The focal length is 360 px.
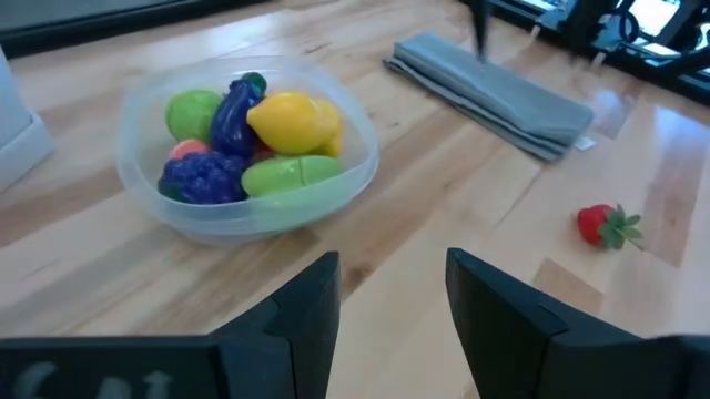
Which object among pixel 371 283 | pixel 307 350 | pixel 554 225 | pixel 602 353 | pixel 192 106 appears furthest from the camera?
pixel 554 225

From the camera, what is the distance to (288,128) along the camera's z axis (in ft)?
0.811

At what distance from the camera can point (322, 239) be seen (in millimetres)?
260

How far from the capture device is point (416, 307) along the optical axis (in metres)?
0.235

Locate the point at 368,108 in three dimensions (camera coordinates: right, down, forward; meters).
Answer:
(0.011, -0.101, 0.380)

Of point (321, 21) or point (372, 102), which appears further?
point (321, 21)

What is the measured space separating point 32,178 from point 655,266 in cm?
48.4

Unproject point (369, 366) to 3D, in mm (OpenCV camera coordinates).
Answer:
(7, 94, 206)

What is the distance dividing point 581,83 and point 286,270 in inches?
19.15

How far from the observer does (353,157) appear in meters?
0.281

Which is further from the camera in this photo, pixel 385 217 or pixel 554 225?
pixel 554 225

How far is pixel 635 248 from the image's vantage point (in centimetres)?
29.9

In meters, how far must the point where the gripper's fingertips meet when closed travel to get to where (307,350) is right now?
0.047

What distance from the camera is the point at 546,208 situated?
1.036ft

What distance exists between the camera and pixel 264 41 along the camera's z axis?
44.6cm

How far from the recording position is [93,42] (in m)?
0.389

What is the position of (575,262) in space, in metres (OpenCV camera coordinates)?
(0.170, 0.046, 0.280)

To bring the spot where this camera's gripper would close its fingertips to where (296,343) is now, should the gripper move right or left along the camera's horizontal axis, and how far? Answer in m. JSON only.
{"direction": "left", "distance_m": 0.020}

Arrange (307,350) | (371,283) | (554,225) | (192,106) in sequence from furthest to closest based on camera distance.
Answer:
1. (554,225)
2. (192,106)
3. (371,283)
4. (307,350)

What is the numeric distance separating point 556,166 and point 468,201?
0.121 m

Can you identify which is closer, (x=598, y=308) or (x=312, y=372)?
(x=312, y=372)

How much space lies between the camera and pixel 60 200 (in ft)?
0.820

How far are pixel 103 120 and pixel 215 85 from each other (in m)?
0.104

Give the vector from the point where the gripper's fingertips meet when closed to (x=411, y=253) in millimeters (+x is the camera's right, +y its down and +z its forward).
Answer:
(28, 18, 154)

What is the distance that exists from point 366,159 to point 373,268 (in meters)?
0.078

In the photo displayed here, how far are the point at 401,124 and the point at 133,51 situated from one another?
303 mm

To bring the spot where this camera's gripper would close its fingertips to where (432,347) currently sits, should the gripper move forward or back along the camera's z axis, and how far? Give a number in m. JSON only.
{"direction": "forward", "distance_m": 0.109}
